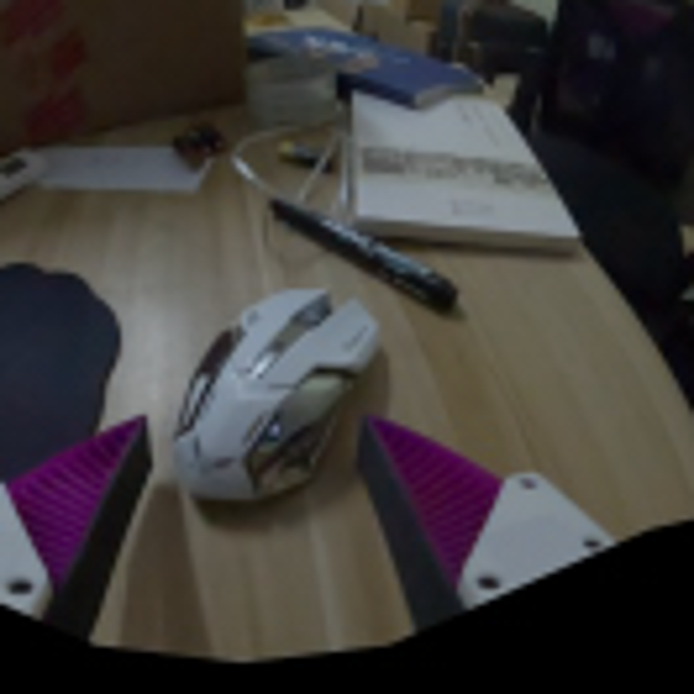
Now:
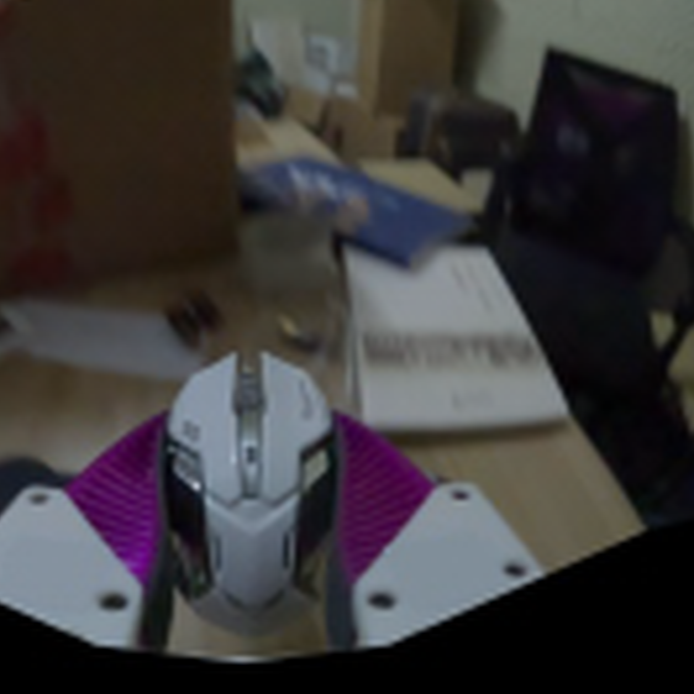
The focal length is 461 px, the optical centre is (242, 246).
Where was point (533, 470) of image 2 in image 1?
[542, 287]
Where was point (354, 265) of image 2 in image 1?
[360, 103]
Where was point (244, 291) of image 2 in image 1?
[250, 125]
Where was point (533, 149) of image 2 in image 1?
[561, 54]
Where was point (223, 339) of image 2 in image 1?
[225, 159]
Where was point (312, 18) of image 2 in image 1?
out of view
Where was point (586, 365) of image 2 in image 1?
[612, 257]
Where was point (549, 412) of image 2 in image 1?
[558, 232]
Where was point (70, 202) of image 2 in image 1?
[84, 48]
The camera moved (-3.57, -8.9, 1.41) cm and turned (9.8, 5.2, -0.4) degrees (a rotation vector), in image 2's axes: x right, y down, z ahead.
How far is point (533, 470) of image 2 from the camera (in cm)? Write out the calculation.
Match in image 1: (542, 287)
Lens distortion: too large to triangulate
Estimated depth ≈ 25.2 cm
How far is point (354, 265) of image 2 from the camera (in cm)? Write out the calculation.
Match in image 1: (360, 103)
Lens distortion: too large to triangulate
Estimated depth ≈ 46.6 cm
